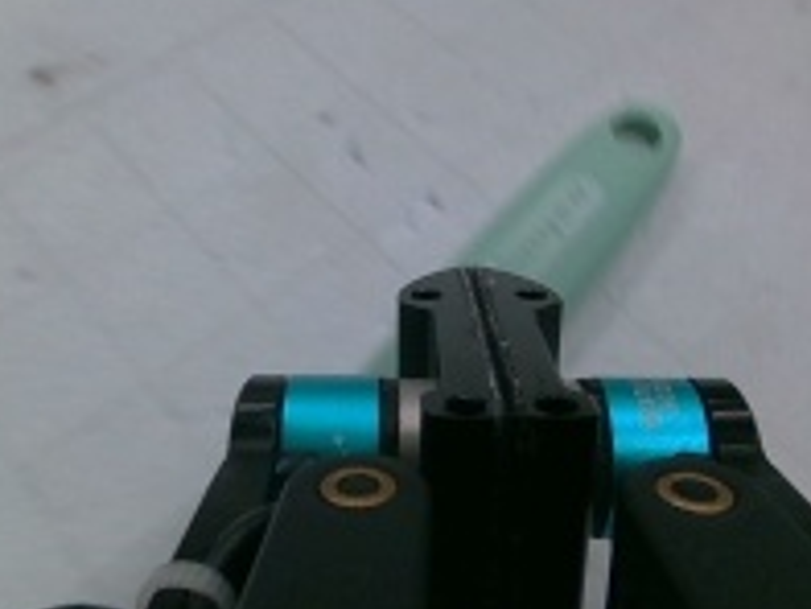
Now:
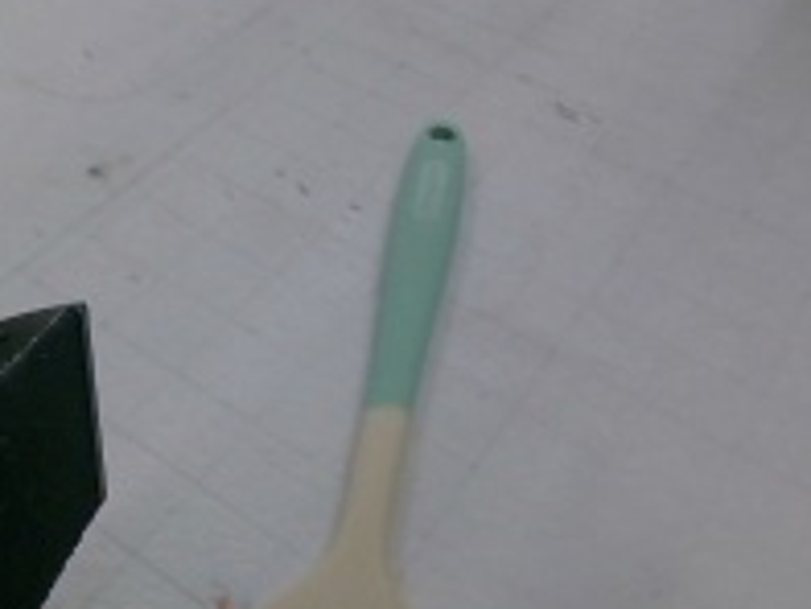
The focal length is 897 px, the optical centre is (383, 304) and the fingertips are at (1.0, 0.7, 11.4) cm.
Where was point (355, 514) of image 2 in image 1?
out of view
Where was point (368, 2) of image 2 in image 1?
out of view
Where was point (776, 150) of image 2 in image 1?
out of view
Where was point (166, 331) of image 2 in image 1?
[38, 386]
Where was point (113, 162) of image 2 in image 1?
[75, 62]
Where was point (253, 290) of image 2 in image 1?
[207, 331]
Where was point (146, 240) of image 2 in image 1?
[70, 207]
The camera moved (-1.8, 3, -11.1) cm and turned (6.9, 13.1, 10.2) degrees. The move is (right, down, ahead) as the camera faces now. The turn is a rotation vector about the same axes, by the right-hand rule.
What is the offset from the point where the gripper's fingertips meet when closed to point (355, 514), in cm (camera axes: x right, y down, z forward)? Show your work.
Match in image 1: out of view, so can't triangulate
Depth by eye ≈ 19.0 cm
Right of the camera = (x - centre x) · depth / focal length = (355 - 383) · 19.0 / 897 = -0.6 cm
Down from the camera = (y - centre y) · depth / focal length = (514 - 304) · 19.0 / 897 = 4.4 cm
From the fingertips = (right, down, depth) - fingertips = (-0.6, 4.4, 19.0) - (1.0, 0.7, 11.4) = (-1.6, 3.7, 7.6) cm
Would closing now pinch that exact spot? no
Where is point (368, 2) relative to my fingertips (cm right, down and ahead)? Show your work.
Match in image 1: out of view, so can't triangulate
Depth by eye ≈ 32.5 cm
Right of the camera = (x - centre x) · depth / focal length = (368 - 383) · 32.5 / 897 = -0.5 cm
Down from the camera = (y - centre y) · depth / focal length = (2 - 304) · 32.5 / 897 = -10.9 cm
From the fingertips = (right, down, depth) - fingertips = (-0.5, -10.9, 32.5) - (1.0, 0.7, 11.4) = (-1.5, -11.6, 21.1) cm
Would closing now pinch that exact spot? no
